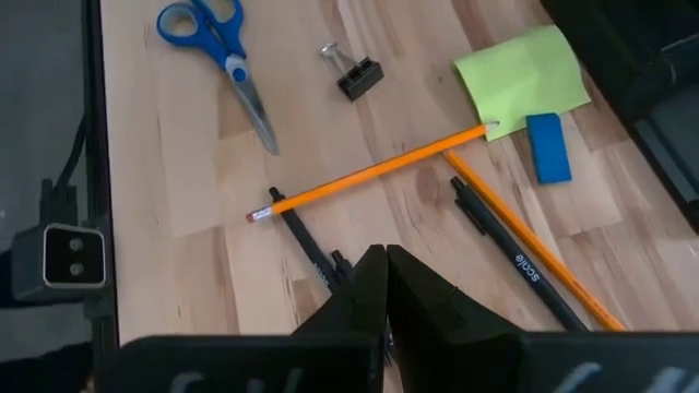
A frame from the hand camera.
**Question:** If you subtract the horizontal image position of the black clip from that of the small blue block seen at (x=551, y=146), measured from the left edge, is the result positive?
**Answer:** Yes.

**Question:** For someone standing opposite the camera and facing it, is the small blue block seen at (x=551, y=146) to their left or right of the black clip?
**Answer:** Left.

